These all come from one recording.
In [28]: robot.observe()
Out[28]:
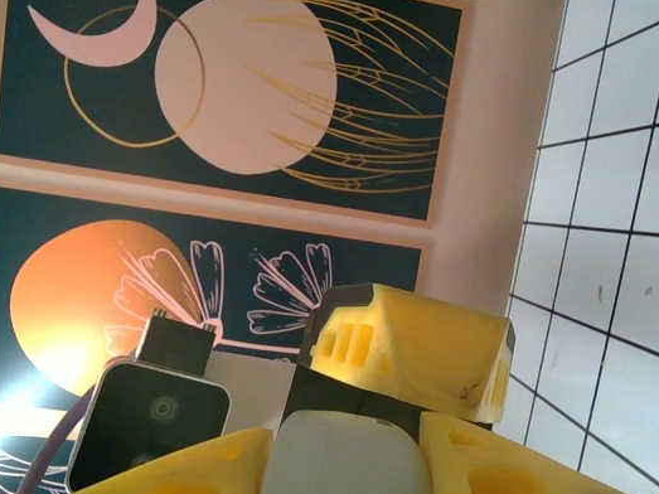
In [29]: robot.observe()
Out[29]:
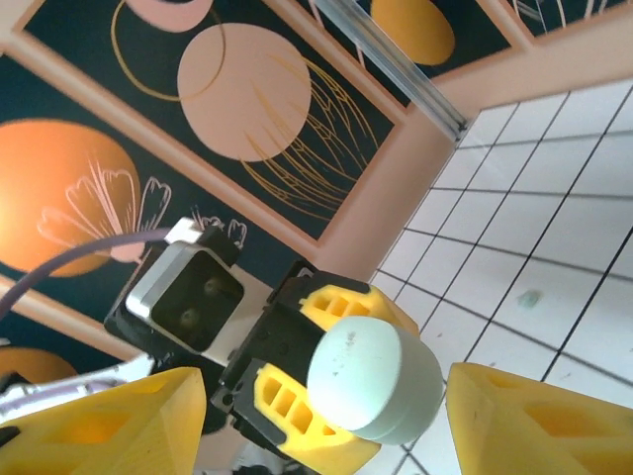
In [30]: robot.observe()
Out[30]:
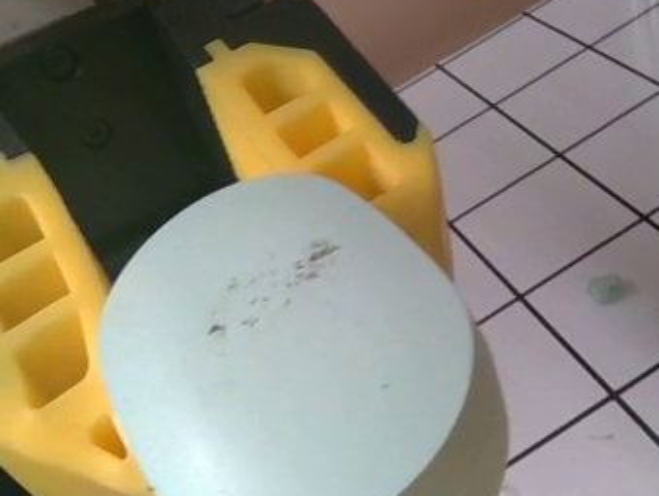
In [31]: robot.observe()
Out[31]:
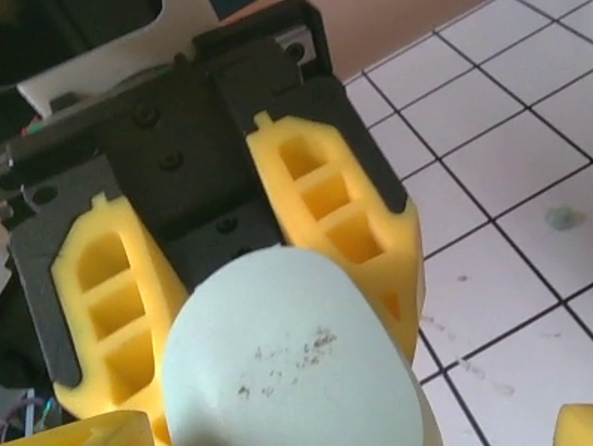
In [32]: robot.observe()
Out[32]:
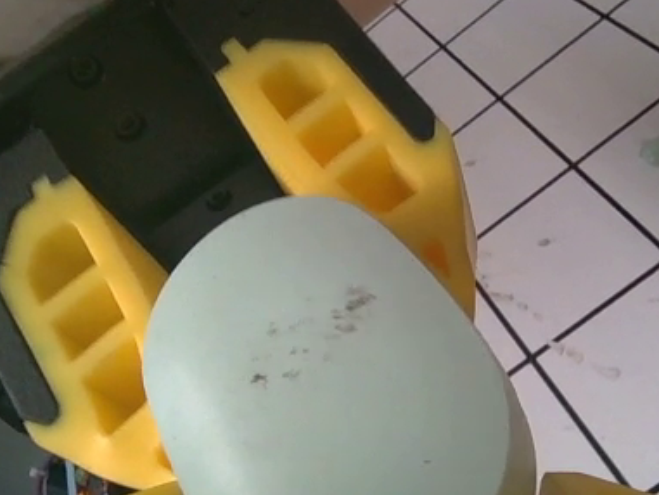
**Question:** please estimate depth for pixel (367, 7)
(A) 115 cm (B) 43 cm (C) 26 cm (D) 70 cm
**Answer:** (D) 70 cm

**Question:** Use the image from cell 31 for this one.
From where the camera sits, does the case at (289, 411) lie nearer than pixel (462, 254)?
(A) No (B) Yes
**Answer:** (B) Yes

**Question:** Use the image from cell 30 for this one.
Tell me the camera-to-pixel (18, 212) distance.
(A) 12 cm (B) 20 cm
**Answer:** (A) 12 cm

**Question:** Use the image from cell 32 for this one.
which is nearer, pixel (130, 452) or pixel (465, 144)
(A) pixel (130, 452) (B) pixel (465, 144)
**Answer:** (A) pixel (130, 452)

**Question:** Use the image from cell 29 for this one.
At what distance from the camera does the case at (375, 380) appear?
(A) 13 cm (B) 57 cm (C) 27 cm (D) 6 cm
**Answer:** (A) 13 cm

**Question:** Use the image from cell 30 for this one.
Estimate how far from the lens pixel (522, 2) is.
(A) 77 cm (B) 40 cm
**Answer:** (A) 77 cm

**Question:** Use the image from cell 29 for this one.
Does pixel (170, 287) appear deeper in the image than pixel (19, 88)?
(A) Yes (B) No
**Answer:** (B) No

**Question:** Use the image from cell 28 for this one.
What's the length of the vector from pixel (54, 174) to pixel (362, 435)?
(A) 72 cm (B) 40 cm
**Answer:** (A) 72 cm

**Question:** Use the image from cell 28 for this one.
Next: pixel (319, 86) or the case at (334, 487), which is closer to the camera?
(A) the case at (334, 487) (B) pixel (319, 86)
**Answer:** (A) the case at (334, 487)

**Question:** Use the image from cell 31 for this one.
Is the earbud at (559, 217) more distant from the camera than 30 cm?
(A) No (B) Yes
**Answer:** (B) Yes

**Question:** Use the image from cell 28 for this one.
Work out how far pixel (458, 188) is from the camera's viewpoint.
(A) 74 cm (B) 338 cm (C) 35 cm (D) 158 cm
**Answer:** (A) 74 cm

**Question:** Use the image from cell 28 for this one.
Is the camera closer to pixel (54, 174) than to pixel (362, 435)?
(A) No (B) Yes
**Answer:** (A) No

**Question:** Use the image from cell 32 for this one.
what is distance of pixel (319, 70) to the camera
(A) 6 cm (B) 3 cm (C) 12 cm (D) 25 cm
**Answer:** (C) 12 cm

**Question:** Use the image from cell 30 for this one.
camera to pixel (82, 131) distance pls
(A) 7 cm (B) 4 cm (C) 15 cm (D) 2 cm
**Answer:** (C) 15 cm

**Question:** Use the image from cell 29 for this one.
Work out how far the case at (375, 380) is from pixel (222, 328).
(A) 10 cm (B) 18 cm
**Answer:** (A) 10 cm

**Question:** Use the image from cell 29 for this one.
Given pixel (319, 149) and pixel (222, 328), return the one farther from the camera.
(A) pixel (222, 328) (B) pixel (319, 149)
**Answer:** (B) pixel (319, 149)

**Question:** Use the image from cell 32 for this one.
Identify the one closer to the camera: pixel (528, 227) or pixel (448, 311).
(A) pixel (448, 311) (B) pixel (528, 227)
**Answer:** (A) pixel (448, 311)

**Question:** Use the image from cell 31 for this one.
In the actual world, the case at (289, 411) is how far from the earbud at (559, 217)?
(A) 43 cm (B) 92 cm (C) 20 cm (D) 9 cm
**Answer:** (A) 43 cm

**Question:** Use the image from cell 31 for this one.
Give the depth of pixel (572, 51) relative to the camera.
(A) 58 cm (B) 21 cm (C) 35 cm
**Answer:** (A) 58 cm

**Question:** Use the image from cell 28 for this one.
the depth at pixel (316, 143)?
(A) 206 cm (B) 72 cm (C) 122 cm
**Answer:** (B) 72 cm

